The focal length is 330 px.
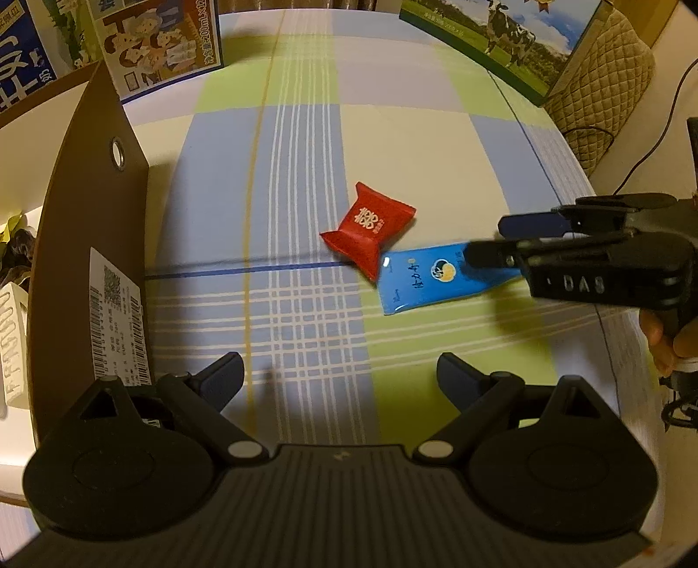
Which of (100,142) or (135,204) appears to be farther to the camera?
(135,204)

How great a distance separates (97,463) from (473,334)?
0.729 feet

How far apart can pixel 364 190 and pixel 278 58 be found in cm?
24.0

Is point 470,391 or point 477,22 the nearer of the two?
point 470,391

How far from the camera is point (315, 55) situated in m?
0.330

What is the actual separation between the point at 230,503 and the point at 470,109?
0.395 metres

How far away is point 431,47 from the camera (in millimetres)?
373

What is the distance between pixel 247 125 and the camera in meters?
0.270

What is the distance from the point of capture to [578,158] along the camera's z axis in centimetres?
64.1

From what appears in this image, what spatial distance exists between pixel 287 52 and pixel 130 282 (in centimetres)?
32.7

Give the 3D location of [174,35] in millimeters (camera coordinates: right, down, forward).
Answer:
(-174, -252, 235)

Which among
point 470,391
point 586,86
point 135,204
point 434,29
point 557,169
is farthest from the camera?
point 586,86

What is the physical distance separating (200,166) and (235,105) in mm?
85

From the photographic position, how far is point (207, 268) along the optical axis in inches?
8.39

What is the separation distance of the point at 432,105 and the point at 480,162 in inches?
3.44

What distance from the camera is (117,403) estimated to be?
6.7 cm

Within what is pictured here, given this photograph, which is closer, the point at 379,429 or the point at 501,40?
the point at 379,429

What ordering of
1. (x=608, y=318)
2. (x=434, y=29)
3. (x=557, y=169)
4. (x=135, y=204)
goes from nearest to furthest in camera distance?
(x=135, y=204) < (x=608, y=318) < (x=557, y=169) < (x=434, y=29)

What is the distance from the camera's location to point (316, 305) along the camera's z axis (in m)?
0.212

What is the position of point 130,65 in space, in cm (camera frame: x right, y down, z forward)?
(-22.5, -22.6, 23.6)

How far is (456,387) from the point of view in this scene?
0.118 m

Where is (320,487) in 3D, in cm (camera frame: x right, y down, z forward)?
(-0.4, 3.7, 4.8)

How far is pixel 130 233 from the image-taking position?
7.26 inches
